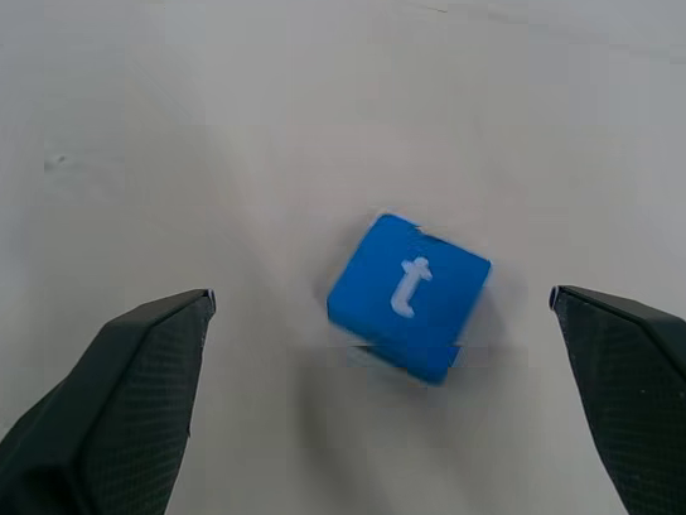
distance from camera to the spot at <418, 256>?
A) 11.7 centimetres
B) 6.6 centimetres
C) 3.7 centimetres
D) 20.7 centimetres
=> A
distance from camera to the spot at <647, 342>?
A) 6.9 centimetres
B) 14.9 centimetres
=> A
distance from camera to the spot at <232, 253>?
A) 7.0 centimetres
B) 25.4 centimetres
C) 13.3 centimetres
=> C
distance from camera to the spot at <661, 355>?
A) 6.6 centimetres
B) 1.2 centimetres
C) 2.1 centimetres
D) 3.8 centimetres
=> A
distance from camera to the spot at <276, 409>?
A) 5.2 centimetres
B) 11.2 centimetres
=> B
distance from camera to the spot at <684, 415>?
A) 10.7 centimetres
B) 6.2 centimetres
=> B
